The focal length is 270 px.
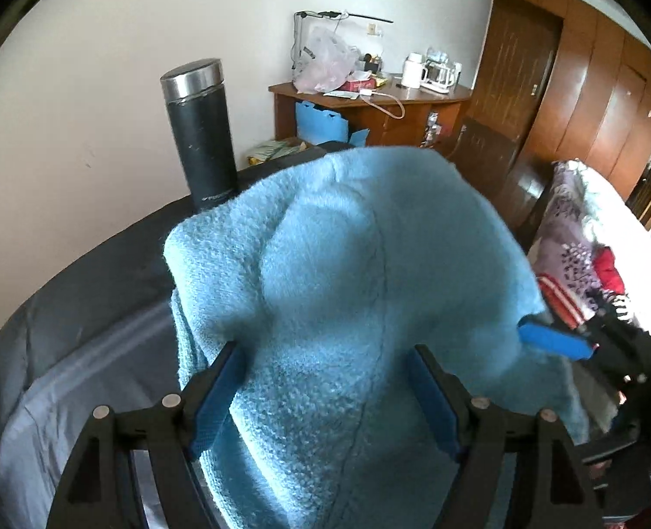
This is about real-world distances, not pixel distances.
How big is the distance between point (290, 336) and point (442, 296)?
0.259 ft

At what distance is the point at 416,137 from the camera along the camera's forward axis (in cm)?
153.5

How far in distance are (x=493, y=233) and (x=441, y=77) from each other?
2279mm

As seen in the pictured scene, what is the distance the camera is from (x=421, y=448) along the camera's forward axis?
92 mm

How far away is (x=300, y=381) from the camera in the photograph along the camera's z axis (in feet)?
0.326

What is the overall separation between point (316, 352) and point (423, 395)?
0.047 m

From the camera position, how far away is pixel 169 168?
107.0cm

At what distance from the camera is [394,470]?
85mm

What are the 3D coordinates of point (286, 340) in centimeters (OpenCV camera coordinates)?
(-1.7, 3.2, 10.9)

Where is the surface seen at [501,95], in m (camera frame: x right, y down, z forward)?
(2.424, -2.378, 2.538)

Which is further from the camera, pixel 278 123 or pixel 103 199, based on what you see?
pixel 278 123

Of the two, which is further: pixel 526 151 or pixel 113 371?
pixel 526 151

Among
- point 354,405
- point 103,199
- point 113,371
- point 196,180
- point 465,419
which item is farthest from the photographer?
point 103,199

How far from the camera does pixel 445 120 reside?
5.712ft

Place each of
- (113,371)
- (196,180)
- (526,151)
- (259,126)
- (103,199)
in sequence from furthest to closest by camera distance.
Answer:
(526,151) → (259,126) → (103,199) → (196,180) → (113,371)

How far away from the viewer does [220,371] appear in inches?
3.30

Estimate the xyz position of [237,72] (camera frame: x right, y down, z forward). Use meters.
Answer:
(-0.423, -0.936, 1.002)

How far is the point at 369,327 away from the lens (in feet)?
0.375

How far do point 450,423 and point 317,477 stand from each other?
5.5 cm

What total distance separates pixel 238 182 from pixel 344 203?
0.231 m

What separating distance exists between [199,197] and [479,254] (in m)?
0.297

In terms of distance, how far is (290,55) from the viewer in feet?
3.675

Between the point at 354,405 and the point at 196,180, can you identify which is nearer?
the point at 354,405
